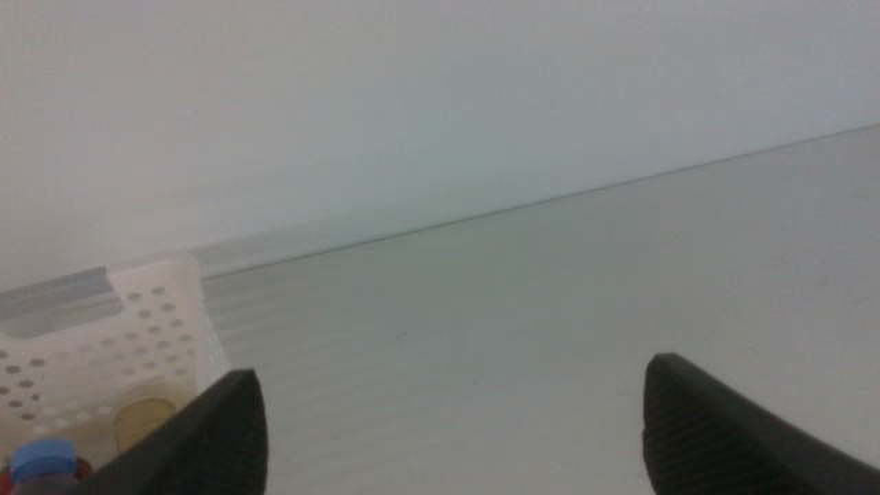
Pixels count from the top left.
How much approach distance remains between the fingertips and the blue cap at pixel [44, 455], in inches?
Roughly 9.2 in.
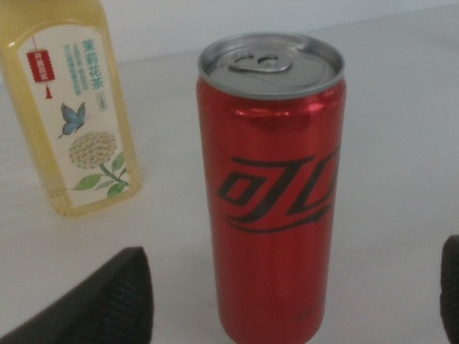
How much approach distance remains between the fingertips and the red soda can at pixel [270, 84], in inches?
Roughly 2.5 in.
